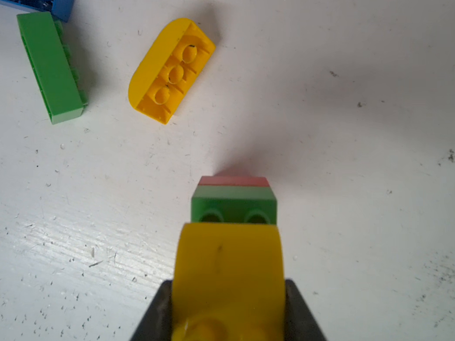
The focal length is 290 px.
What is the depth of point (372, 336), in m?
0.225
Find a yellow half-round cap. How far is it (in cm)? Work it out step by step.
Pixel: (228, 269)
Endpoints: (172, 307), (284, 307)
Size in pixels = 284 - 172 = 112 px
True size ≈ 3.1 cm
Depth = focal length × true size / size in pixels = 290 × 3.1 / 112 = 8.0 cm
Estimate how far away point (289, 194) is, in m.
0.222
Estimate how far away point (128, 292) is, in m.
0.225
